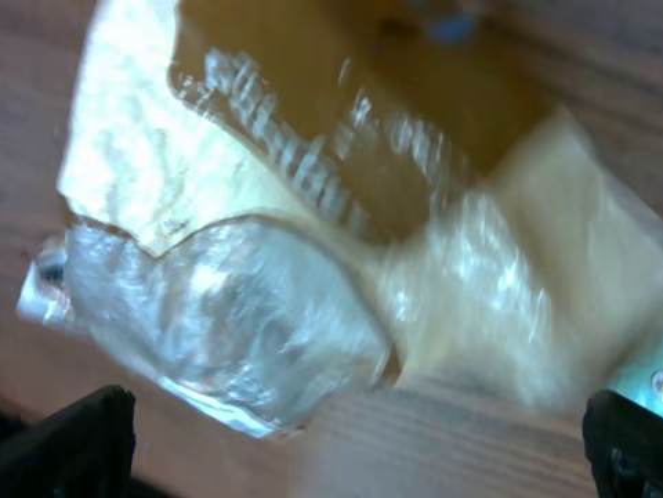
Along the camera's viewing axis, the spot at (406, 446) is 22 cm out.
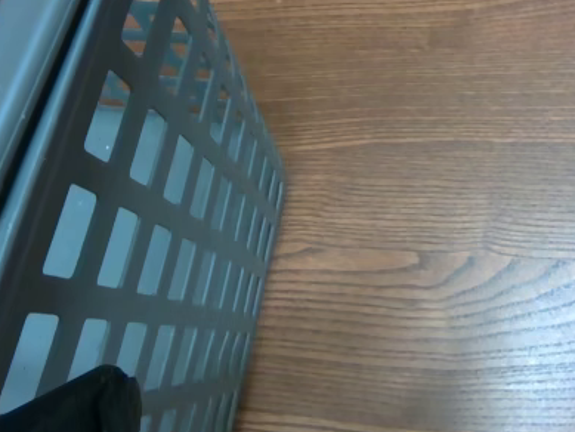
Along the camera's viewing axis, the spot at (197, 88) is 22 cm out.
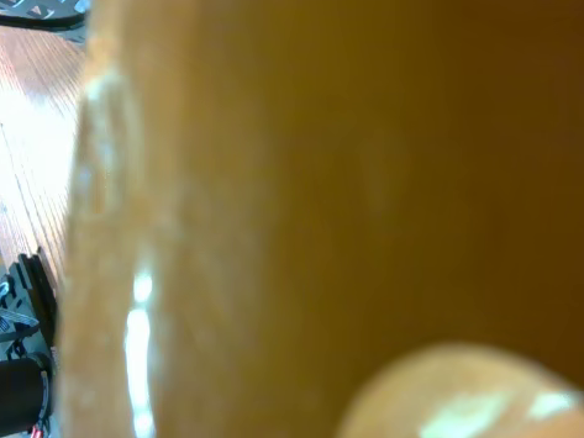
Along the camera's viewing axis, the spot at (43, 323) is 40 cm out.
